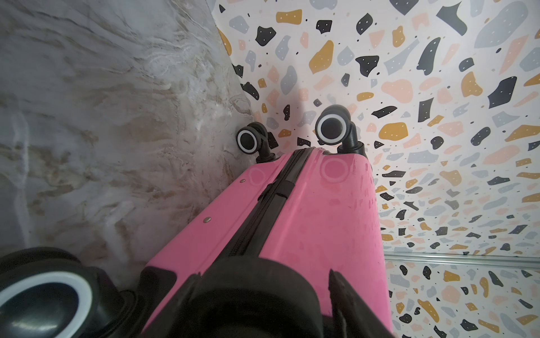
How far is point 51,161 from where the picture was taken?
0.146m

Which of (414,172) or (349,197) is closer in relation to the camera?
(349,197)

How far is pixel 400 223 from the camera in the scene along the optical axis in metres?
0.684

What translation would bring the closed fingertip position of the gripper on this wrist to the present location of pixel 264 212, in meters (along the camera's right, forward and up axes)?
(-0.003, 0.112, 0.012)

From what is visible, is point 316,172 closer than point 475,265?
Yes

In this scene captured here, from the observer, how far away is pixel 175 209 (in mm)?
245

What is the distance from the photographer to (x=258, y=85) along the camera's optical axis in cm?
46.7

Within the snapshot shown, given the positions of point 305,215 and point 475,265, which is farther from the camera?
point 475,265

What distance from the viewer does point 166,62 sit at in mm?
248

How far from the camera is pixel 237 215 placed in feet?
0.717

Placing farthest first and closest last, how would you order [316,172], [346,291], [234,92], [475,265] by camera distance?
[475,265], [234,92], [316,172], [346,291]

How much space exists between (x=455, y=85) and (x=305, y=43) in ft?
1.012

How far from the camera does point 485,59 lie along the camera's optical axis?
33.8 centimetres

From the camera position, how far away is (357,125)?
481 mm

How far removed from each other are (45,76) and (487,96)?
0.655 meters

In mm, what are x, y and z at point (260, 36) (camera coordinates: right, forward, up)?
(-15, 399, 274)

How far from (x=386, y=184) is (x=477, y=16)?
1.254 ft

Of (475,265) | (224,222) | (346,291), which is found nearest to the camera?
(346,291)

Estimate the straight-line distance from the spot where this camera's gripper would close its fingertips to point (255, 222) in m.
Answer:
0.103

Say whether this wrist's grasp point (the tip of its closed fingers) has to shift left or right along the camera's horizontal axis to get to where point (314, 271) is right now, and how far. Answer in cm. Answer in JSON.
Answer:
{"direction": "right", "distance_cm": 3.7}

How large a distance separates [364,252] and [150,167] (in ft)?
0.779

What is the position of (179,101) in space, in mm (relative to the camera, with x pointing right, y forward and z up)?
(-122, 262, 96)

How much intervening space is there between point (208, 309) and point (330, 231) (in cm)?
13.1

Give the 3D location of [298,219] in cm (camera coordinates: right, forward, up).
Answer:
(3.2, 19.3, -4.2)

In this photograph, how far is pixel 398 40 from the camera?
35.0cm

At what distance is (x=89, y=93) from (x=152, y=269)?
0.522 feet

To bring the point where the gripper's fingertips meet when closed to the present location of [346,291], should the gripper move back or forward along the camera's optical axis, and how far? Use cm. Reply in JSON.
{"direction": "back", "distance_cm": 1.8}
